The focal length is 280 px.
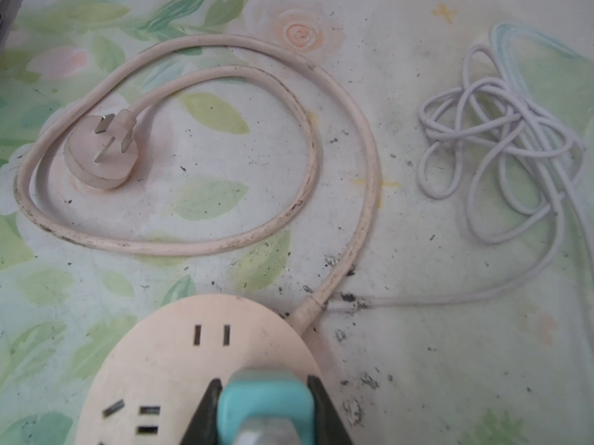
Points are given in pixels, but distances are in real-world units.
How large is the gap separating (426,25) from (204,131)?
0.211 m

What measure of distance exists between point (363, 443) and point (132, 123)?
210mm

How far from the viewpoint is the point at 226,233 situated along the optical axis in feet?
0.538

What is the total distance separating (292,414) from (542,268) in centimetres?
18.5

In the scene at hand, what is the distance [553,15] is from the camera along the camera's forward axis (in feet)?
0.937

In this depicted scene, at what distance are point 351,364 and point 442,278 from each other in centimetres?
7.2

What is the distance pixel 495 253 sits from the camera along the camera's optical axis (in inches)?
7.22

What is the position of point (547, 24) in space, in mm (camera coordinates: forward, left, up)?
(279, -215, 161)

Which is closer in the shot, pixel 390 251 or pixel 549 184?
pixel 390 251

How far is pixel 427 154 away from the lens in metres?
0.198

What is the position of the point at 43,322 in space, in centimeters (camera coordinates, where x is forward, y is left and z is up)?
(13.1, 13.5, -5.0)

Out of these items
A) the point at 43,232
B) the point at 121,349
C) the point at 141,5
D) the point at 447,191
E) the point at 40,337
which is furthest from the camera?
the point at 141,5

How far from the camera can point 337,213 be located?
179 millimetres

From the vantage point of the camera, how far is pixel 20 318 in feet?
0.428

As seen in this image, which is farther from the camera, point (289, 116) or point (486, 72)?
point (486, 72)

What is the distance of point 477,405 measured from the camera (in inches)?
5.85

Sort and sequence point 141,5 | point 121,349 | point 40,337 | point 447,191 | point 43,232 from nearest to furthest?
point 121,349 < point 40,337 < point 43,232 < point 447,191 < point 141,5

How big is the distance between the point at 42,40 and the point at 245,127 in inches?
7.05

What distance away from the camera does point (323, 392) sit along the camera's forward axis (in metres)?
0.081

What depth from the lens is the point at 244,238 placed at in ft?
0.526

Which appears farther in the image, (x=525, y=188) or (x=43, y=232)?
(x=525, y=188)

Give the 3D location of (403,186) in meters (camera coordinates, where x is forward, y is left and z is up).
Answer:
(0.194, -0.068, 0.022)
